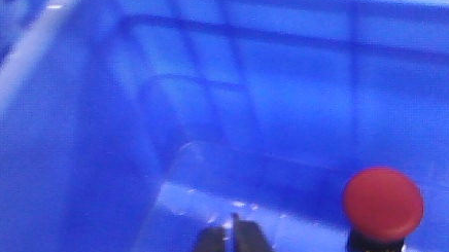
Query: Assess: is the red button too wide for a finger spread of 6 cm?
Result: Nope
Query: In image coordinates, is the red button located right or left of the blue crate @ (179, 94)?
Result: Right
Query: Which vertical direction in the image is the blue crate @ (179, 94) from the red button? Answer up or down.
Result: Up
